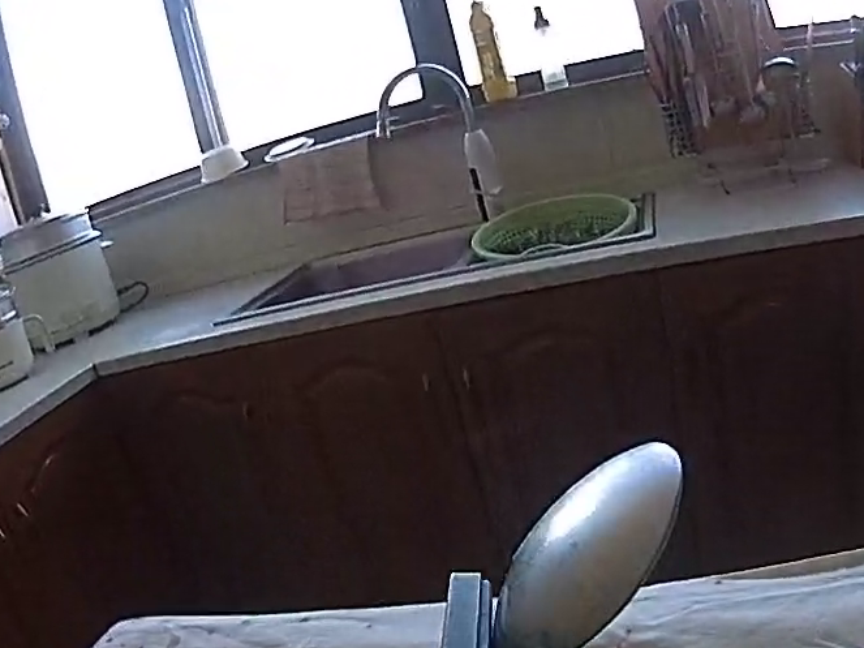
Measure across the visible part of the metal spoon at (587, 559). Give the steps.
Actual size ≈ 1.7 cm
Opposite edges: (538, 519), (633, 596)
Apparent size = √((633 - 538)² + (596 - 519)²) = 122 px
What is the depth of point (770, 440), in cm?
125.0
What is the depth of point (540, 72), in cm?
170.1
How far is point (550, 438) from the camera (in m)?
1.330
